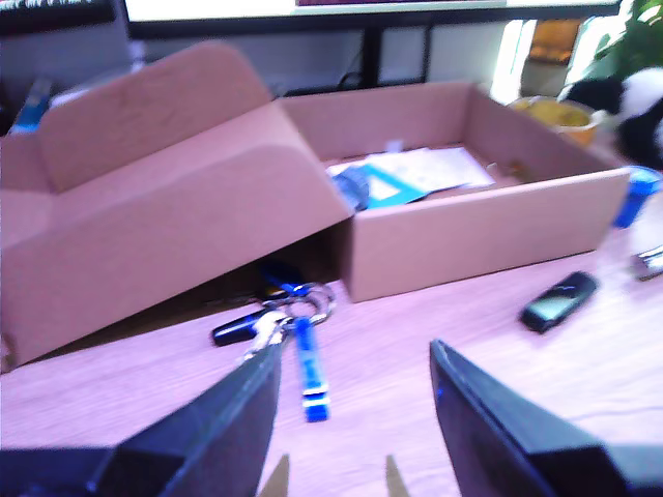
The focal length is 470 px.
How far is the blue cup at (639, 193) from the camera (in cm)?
36.9
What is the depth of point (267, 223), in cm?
25.6
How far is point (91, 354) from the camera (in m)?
0.267
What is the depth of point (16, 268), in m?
0.222
